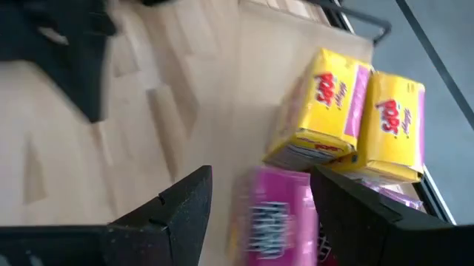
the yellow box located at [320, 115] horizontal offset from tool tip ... right 1.7 in
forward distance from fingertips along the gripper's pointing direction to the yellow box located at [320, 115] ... 2.4 in
